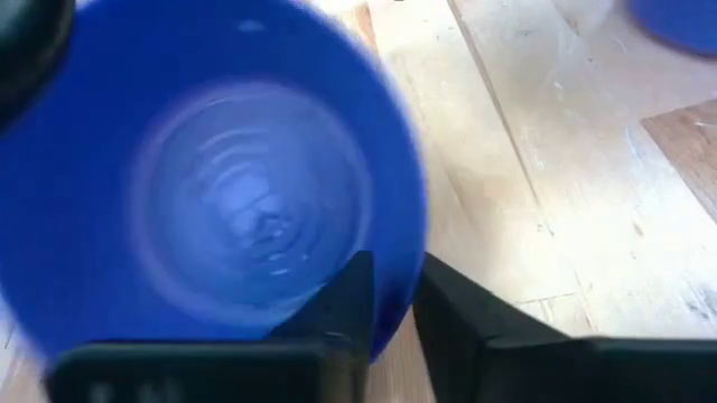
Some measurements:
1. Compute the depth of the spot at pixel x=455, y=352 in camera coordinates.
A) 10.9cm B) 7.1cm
B
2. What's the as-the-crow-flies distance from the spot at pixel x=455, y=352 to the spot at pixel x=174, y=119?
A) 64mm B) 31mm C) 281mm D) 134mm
D
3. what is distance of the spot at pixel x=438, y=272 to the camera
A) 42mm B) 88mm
B
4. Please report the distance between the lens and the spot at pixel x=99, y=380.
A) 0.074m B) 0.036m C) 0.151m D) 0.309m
B
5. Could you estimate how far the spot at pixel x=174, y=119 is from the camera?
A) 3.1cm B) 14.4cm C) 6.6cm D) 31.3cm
B
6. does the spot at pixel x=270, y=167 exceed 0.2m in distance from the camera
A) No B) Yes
A
